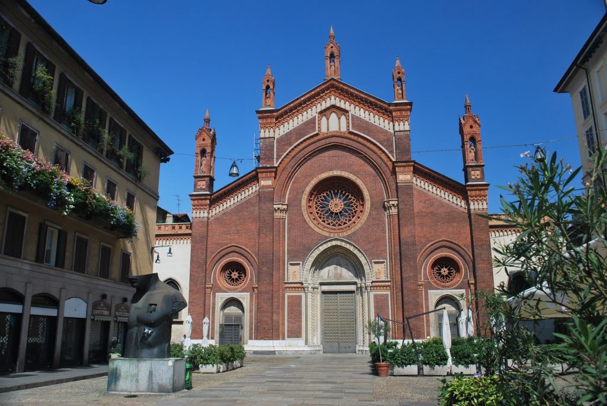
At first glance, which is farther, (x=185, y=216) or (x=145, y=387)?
(x=185, y=216)

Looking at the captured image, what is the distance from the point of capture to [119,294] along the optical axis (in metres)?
26.9

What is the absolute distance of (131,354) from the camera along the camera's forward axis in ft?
47.1

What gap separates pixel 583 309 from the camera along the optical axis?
556cm

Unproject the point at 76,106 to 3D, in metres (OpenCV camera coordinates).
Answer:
(-10.55, -4.48, 23.11)

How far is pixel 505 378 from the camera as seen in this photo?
623 centimetres

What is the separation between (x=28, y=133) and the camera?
19.5 m

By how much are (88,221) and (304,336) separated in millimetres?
15888

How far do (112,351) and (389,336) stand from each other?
16.2 m

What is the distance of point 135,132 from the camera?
2925 centimetres

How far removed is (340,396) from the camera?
1402 cm

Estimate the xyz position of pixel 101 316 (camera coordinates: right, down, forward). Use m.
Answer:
(-10.09, 5.66, 24.91)

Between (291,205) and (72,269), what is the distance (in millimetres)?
15634

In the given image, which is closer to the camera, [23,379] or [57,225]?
[23,379]

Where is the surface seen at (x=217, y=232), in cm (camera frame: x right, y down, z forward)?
(-604, 207, 3488)

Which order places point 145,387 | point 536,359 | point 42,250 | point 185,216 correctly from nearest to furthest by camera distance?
point 536,359 < point 145,387 < point 42,250 < point 185,216

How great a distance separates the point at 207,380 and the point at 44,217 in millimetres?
9747

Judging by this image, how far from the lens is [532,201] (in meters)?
5.86

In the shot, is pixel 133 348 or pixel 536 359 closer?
pixel 536 359

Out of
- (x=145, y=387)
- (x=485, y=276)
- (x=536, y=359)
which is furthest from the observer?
(x=485, y=276)

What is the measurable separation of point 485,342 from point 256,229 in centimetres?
2516

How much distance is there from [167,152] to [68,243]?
11.8 metres

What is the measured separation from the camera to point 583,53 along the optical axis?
25859mm
